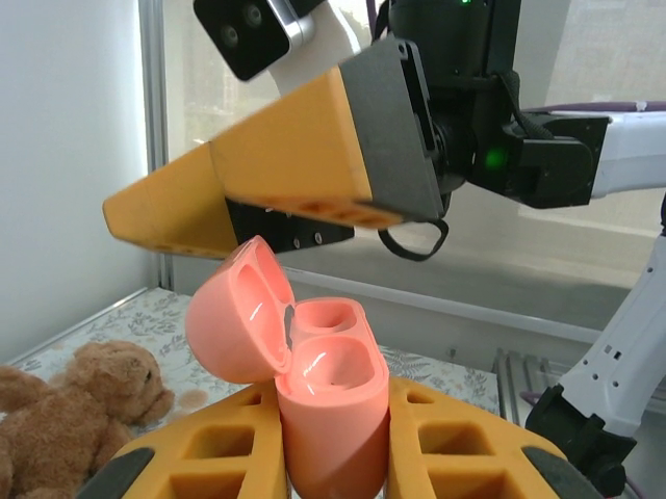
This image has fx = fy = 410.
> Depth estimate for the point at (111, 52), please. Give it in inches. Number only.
28.9
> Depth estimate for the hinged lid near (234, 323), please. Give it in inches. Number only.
2.7
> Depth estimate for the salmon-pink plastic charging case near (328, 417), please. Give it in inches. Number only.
2.6
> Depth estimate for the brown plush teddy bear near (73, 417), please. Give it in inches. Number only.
17.2
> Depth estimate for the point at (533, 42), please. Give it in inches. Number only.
25.7
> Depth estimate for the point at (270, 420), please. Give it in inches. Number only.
2.8
